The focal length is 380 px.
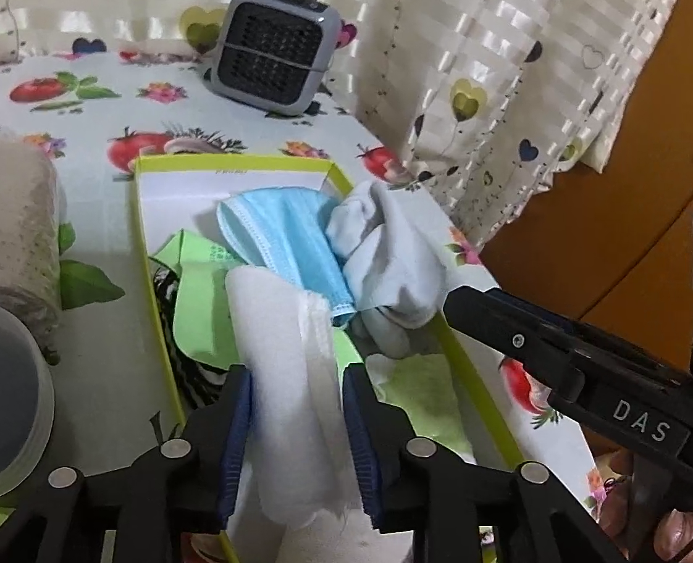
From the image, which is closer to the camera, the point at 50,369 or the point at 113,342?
the point at 50,369

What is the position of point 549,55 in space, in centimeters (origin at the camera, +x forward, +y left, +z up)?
(60.0, -43.6, 45.4)

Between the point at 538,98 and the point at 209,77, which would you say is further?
the point at 538,98

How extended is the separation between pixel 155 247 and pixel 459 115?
566 mm

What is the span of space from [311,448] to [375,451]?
0.128 feet

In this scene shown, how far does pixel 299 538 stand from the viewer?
0.107 metres

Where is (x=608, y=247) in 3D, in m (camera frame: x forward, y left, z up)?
(0.744, -0.626, 0.077)

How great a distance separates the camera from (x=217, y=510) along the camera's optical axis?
0.063 meters

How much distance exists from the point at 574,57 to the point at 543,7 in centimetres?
16.0

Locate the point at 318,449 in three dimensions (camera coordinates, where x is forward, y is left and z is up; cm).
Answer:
(11.4, 0.8, -5.4)

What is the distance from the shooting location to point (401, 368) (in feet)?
0.610

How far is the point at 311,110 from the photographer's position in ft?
1.360

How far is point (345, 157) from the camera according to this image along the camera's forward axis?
0.375 metres

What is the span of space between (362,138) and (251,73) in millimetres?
146

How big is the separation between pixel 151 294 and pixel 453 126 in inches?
23.45

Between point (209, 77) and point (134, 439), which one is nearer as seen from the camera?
point (134, 439)

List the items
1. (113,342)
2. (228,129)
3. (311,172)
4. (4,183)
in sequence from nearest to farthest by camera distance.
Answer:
(4,183)
(113,342)
(311,172)
(228,129)

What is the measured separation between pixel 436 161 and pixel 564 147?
1.030 feet

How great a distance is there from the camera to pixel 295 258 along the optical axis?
0.193 meters

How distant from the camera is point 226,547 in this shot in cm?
10.6

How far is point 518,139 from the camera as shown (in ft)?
2.430

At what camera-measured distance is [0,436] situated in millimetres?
71

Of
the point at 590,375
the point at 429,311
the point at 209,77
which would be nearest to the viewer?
the point at 590,375
